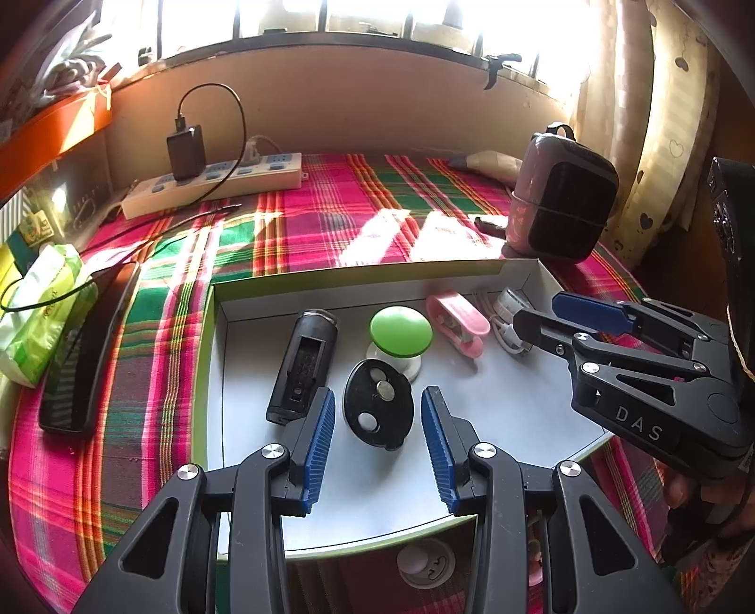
Question: will need to grip the pink clip, how wide is it
Measure in centimetres.
Answer: 2.6 centimetres

Question: Estimate the actual length of the pink clip. Measure in centimetres.
Answer: 4.6 centimetres

Question: How far into the scene is the pink clip, counting from the camera? Measure in centimetres.
Answer: 17.0 centimetres

